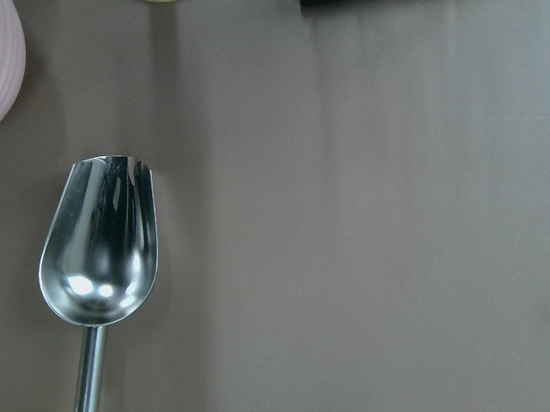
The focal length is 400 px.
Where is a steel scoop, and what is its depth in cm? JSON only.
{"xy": [100, 241], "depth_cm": 33.2}
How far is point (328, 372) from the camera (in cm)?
36.7
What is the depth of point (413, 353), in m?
0.367
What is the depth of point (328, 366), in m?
0.367
